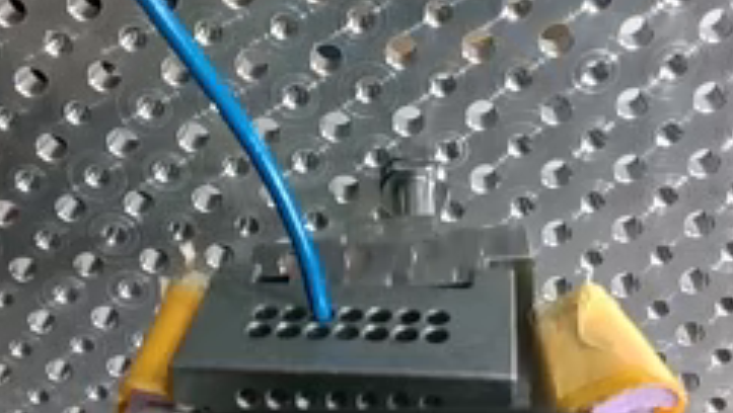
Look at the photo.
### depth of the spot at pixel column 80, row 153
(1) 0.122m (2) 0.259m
(2)

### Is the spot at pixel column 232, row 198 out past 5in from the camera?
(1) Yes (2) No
(1)

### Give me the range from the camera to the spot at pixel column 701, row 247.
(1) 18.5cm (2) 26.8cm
(2)

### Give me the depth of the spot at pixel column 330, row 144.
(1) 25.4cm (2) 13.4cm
(1)

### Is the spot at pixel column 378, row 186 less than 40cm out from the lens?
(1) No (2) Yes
(2)

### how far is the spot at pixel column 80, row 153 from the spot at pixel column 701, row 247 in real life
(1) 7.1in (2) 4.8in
(1)

